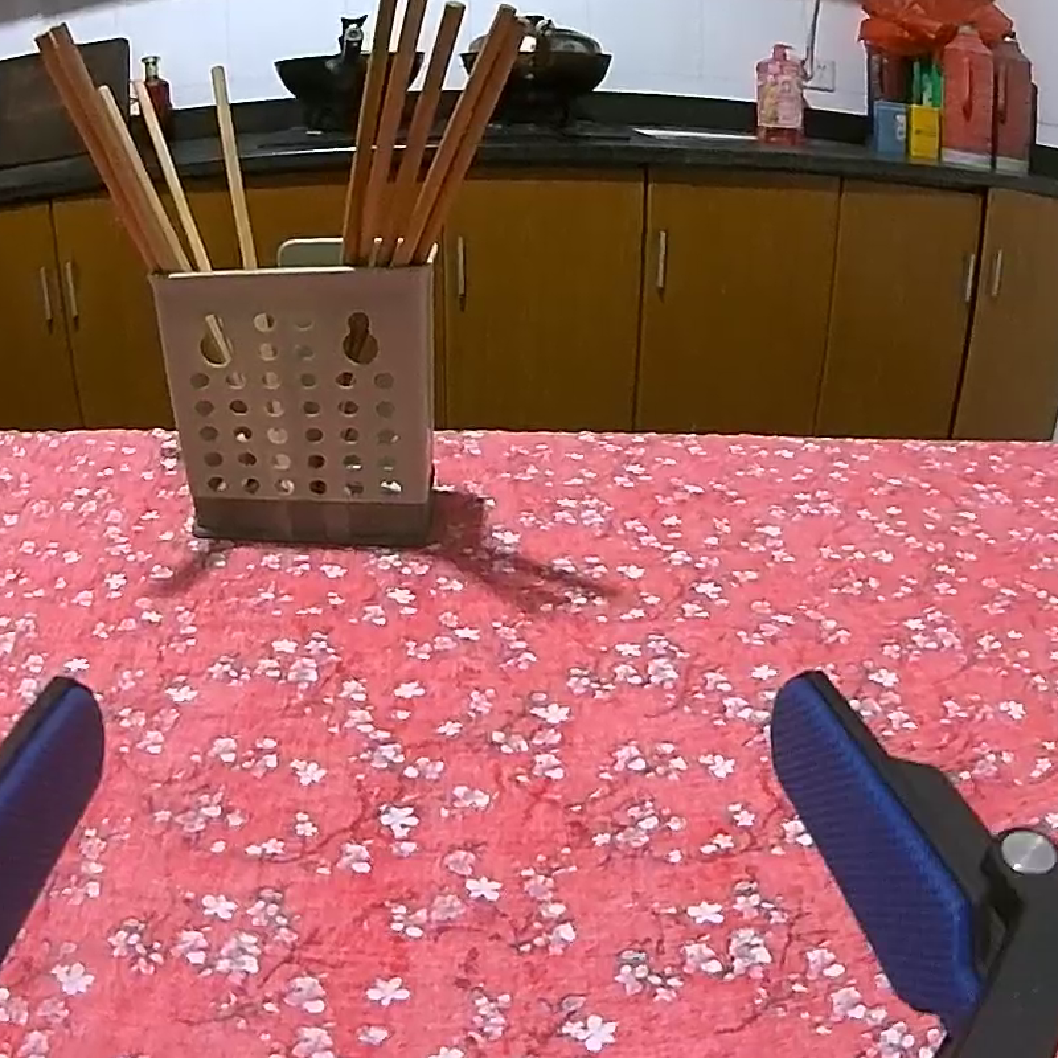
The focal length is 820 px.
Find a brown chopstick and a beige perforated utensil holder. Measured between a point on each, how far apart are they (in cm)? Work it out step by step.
Brown chopstick: at (497, 60), depth ≈ 28.6 cm
Beige perforated utensil holder: at (299, 377), depth ≈ 38.1 cm
Gap across the image ≈ 14.5 cm
Depth gap = 38.1 − 28.6 = 9.5 cm
Straight-line distance = √(gap across the image² + depth gap²) = √(14.5² + 9.5²) = 17.3 cm
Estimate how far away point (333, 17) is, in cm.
178.4
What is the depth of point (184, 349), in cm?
37.8
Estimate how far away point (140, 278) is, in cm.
147.4
